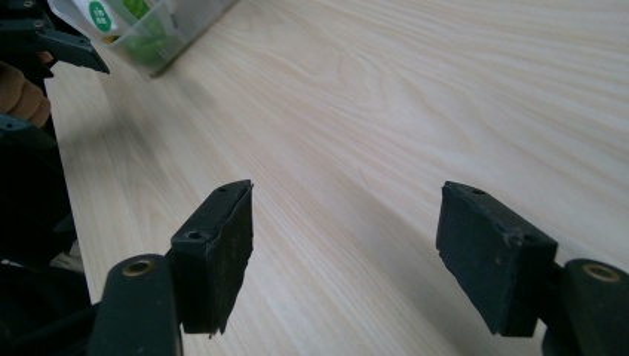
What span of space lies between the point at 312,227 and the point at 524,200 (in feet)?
0.34

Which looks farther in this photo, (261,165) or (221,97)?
(221,97)

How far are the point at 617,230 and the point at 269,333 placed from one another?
0.518ft

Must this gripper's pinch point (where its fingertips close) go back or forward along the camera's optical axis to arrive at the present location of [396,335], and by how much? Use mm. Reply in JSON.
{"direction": "forward", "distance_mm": 27}

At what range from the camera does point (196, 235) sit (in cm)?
7.0

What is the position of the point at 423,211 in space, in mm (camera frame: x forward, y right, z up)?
(160, 54, -17)

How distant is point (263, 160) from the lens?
223mm

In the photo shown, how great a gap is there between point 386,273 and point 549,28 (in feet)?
0.53

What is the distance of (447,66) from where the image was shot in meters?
0.20

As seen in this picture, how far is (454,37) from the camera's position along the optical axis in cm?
20.2

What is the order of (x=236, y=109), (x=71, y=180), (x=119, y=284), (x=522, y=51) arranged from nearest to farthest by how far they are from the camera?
(x=119, y=284), (x=522, y=51), (x=236, y=109), (x=71, y=180)

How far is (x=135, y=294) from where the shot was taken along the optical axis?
5.9cm

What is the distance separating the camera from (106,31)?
0.999 feet

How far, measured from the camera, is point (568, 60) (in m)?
0.17

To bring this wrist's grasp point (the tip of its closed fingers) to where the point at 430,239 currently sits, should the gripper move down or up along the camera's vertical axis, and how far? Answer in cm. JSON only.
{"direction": "down", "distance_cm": 2.3}

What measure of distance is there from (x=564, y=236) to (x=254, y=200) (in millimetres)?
162

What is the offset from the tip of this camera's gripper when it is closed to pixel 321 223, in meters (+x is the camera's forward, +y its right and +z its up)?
(0.069, -0.005, -0.019)

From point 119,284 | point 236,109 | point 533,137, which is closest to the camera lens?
point 119,284

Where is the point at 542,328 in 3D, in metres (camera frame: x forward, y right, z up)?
(0.097, 0.069, -0.046)

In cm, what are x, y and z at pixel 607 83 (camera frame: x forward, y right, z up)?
(15.1, 13.8, 4.4)

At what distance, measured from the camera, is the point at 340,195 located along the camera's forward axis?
0.604 ft

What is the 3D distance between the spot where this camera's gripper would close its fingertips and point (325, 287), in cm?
7.0

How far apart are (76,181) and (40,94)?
0.287 feet

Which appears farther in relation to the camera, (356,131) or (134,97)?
(134,97)

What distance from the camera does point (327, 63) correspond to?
242 millimetres

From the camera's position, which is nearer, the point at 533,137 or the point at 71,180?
the point at 533,137

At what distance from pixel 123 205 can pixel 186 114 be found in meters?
0.09
